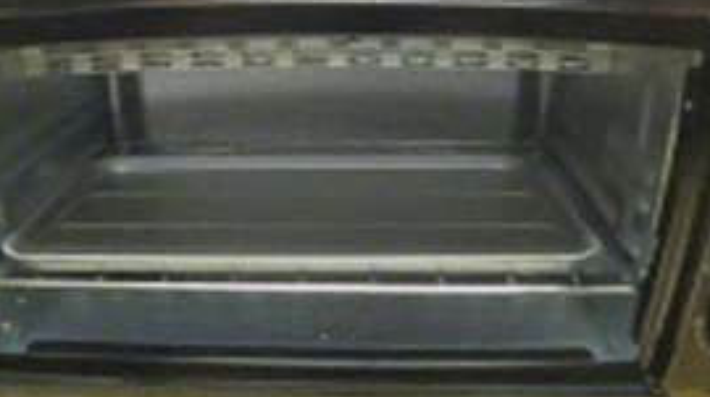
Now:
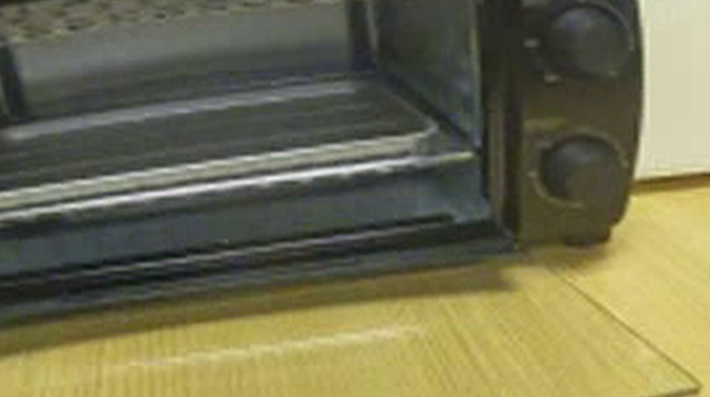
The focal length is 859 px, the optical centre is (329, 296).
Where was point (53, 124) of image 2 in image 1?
[164, 161]
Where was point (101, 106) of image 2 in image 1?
[223, 148]
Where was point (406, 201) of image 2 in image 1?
[542, 320]
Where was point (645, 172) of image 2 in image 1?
out of view
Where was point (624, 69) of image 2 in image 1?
out of view
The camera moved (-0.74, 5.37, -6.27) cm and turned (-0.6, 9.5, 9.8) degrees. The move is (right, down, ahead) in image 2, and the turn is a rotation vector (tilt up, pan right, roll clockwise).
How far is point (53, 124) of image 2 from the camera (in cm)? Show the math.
In image 1: (164, 161)
Lens distortion: too large to triangulate
Depth ≈ 52.8 cm
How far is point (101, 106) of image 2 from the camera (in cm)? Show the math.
In image 1: (223, 148)
Lens distortion: too large to triangulate
Depth ≈ 55.9 cm
